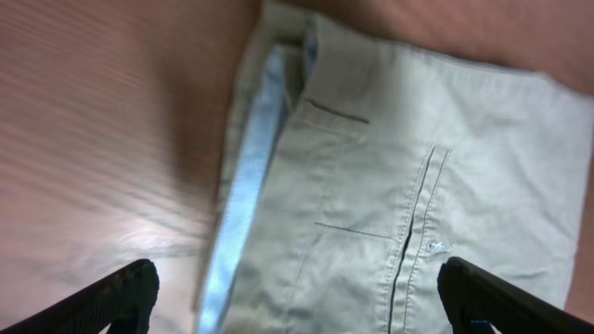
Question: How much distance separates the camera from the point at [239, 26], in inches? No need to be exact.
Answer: It's roughly 7 inches from the lens.

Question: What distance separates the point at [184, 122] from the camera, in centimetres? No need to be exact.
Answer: 18 centimetres, roughly.

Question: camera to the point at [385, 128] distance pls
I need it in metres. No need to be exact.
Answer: 0.21 metres from the camera.

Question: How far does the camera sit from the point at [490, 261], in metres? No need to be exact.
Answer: The depth is 0.25 metres.

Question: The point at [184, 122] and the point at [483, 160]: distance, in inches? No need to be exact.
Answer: About 9 inches.

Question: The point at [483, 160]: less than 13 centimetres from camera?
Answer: no

